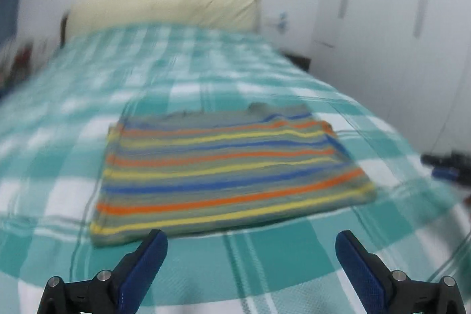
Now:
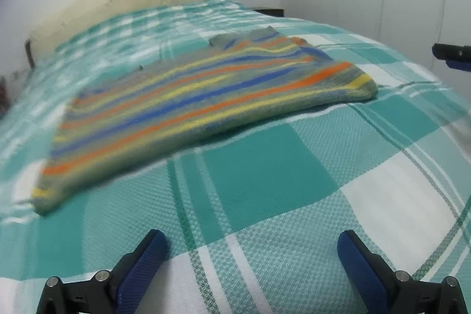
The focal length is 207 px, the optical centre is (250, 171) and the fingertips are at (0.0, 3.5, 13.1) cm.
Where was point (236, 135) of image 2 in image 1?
[274, 224]
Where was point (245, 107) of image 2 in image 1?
[281, 206]
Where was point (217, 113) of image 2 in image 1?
[261, 206]
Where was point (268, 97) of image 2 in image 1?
[298, 197]
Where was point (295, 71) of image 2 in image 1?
[319, 172]
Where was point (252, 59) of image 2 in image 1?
[288, 145]
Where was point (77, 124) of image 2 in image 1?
[128, 163]
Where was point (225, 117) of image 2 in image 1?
[268, 212]
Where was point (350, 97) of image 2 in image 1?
[355, 202]
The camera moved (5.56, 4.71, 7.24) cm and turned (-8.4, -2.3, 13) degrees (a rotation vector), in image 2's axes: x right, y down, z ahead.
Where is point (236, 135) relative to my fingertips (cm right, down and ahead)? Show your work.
In image 1: (274, 224)
Lens distortion: small
Without the rotation = (274, 224) rotated by (8.4, 2.3, -13) degrees = (289, 186)
Shift in x = 289 − 236 = 53 px
Pixels from centre = 289 − 250 = 39 px
Depth = (focal length × move right − pixels from centre × move ahead) / shift = (207 × 5.56 − 39 × 7.24) / 53 = (1150.92 − 282.36) / 53 = 868.56 / 53 = 16.4 cm
Right of the camera = (x − centre x) × depth / focal length = (236 − 250) × 16.4 / 207 = -1.1 cm
Down from the camera = (y − centre y) × depth / focal length = (135 − 171) × 16.4 / 207 = -2.9 cm
From the fingertips = (right, down, depth) − fingertips = (-1.1, -2.9, 16.4) − (0.0, 3.5, 13.1) = (-1.1, -6.4, 3.3) cm
Is that point where the fingertips would close? no
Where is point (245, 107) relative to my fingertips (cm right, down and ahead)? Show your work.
In image 1: (281, 206)
Lens distortion: small
Without the rotation = (281, 206) rotated by (8.4, 2.3, -13) degrees = (293, 167)
Shift in y = 167 − 107 = 60 px
Pixels from centre = 167 − 171 = -4 px
Depth = (focal length × move down − pixels from centre × move ahead) / shift = (207 × 4.71 − (-4) × 7.24) / 60 = (974.97 − (-28.96)) / 60 = 1003.93 / 60 = 16.7 cm
Right of the camera ≈ -0.4 cm
Down from the camera ≈ -5.4 cm
From the fingertips = (right, down, depth) − fingertips = (-0.4, -5.4, 16.7) − (0.0, 3.5, 13.1) = (-0.4, -8.9, 3.6) cm
Is that point where the fingertips would close? no
